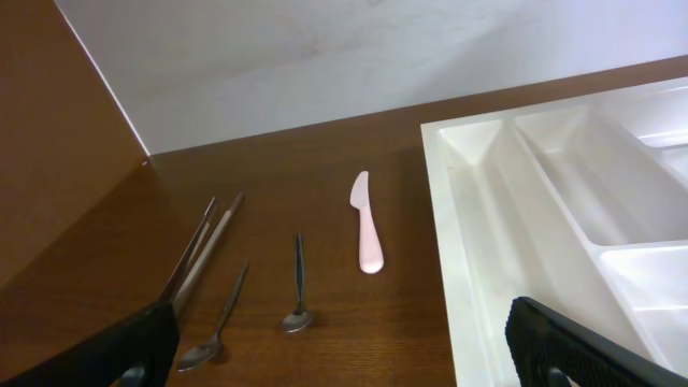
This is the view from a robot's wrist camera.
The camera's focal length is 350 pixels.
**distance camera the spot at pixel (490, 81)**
approximately 54.6 cm

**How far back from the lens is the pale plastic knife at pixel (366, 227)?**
approximately 35.4 cm

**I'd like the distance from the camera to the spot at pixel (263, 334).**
approximately 28.6 cm

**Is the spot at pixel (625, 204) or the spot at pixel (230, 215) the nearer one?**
the spot at pixel (625, 204)

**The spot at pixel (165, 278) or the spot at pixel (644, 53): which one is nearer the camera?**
the spot at pixel (165, 278)

